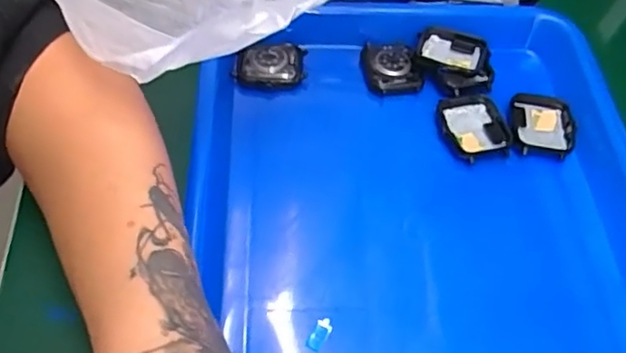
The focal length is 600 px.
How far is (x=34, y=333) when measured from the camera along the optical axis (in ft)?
0.90

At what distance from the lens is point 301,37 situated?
0.41 metres

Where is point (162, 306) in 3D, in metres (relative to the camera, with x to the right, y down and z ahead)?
(-0.046, 0.040, 0.180)

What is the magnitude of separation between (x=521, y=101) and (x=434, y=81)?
0.184 ft

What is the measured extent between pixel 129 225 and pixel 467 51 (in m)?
0.28

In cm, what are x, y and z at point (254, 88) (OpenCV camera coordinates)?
(-3.9, -5.8, 39.3)

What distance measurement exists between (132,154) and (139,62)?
37 mm

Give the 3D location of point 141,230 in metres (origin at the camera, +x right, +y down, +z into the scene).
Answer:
(-0.060, 0.019, 0.206)

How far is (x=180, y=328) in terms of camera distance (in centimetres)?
17.7

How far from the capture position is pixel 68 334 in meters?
0.27

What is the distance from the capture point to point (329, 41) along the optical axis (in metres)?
0.41

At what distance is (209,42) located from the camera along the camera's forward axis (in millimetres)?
232

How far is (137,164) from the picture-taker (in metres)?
0.24

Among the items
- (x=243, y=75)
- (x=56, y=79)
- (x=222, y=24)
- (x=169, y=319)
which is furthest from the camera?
(x=243, y=75)

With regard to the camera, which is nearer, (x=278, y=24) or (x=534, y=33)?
(x=278, y=24)

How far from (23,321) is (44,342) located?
0.01 metres

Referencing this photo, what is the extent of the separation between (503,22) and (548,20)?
0.094 ft

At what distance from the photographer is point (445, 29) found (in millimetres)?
405

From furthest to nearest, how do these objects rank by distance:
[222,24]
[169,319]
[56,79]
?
[56,79], [222,24], [169,319]

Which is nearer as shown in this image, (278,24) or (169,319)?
(169,319)

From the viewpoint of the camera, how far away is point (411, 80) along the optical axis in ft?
1.29

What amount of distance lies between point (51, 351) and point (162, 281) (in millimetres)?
121

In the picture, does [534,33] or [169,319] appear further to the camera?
[534,33]
